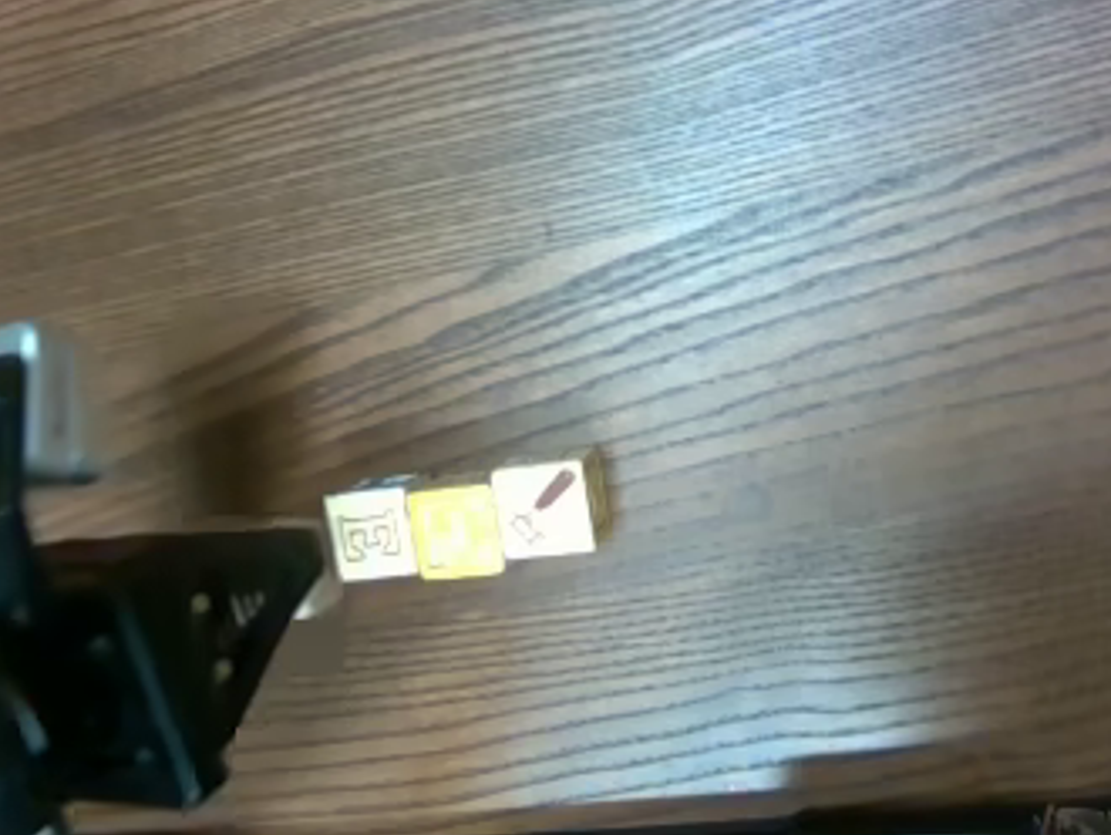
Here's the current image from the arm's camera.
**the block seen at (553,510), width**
The estimated width of the block seen at (553,510) is 34 mm.

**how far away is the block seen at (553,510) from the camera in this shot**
The block seen at (553,510) lies at roughly 349 mm from the camera.

